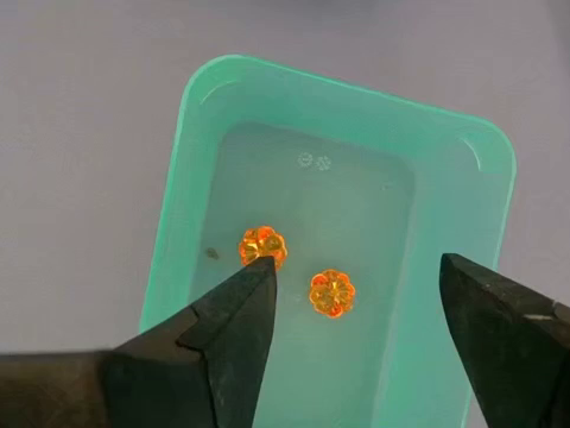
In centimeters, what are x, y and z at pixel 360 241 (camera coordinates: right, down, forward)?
(4.0, 1.5, 20.2)

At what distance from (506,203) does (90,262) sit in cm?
18.4

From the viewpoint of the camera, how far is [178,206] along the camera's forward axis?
151 mm

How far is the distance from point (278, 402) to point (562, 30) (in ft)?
0.872

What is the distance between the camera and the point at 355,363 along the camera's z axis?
0.204m

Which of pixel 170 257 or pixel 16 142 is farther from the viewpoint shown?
pixel 16 142

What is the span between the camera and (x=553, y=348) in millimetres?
57

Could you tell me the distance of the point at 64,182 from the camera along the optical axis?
0.609 feet

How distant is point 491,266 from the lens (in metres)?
0.143

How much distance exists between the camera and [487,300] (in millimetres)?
76

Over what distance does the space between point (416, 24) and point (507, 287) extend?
174 millimetres

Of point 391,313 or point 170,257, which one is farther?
point 391,313

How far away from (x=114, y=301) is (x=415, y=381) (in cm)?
15.3

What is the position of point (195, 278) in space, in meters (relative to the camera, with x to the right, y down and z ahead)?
(-0.043, 0.032, 0.194)

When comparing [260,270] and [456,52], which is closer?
[260,270]

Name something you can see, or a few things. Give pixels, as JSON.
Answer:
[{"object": "teal bin", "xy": [197, 180]}]

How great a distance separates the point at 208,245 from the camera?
0.194 metres

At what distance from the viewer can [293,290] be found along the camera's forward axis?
199 mm
